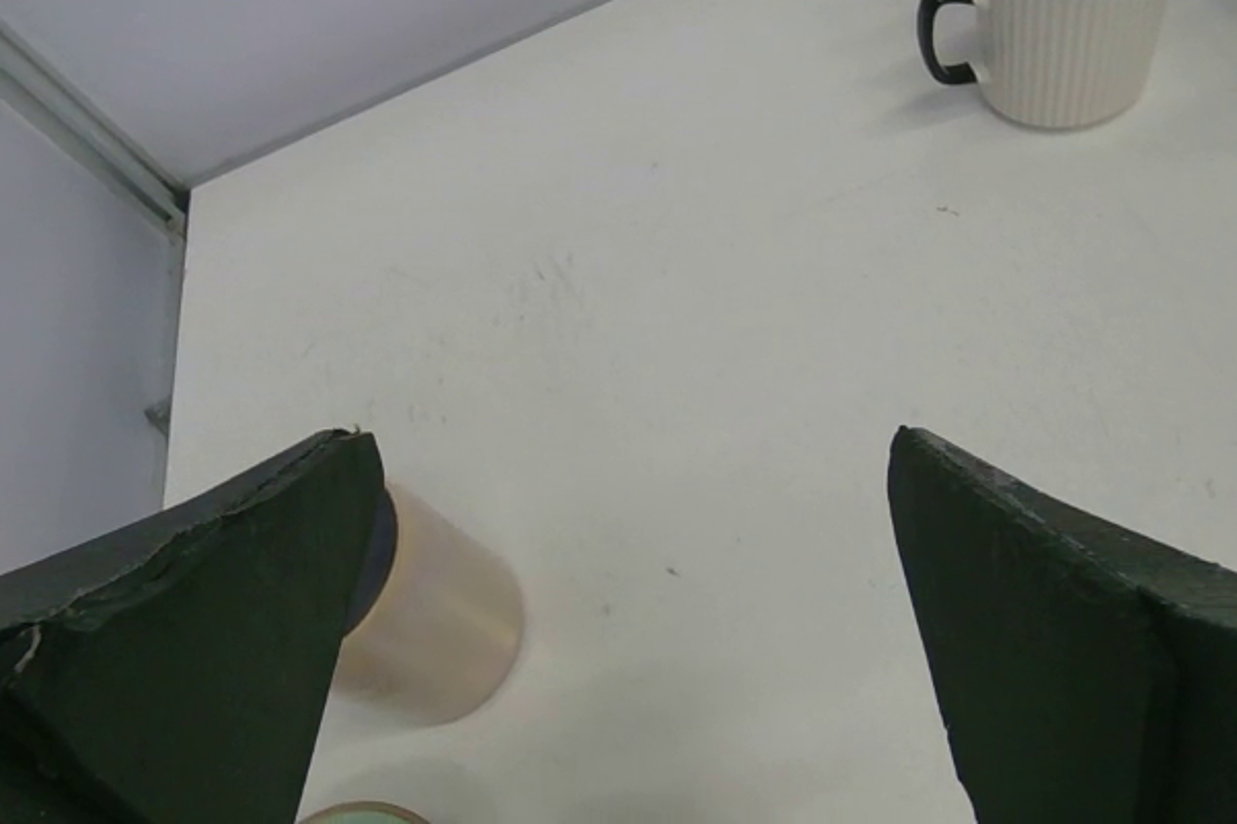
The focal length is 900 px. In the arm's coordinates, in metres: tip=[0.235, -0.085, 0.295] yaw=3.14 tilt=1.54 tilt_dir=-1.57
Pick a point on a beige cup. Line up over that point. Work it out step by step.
Beige cup: pixel (440, 607)
Spot straight below the gripper: (816, 783)
Error right in the image: about -0.138 m
Error up in the image: about 0.060 m
Image right, in the arm's axes = (cos(yaw), sin(yaw)) = (cos(3.14), sin(3.14)) = (-1.000, 0.002)
Image up, in the arm's axes = (-sin(yaw), cos(yaw)) = (-0.002, -1.000)
Move = error right * image right + error up * image up = -0.138 * (-1.000, 0.002) + 0.060 * (-0.002, -1.000) = (0.138, -0.060) m
New position = tip + move = (0.235, -0.085) + (0.138, -0.060) = (0.373, -0.145) m
Distance to move = sqrt(0.138^2 + (-0.060)^2) = 0.150 m
Already lined up (within 0.02 m)? 0.150 >= 0.02, so no
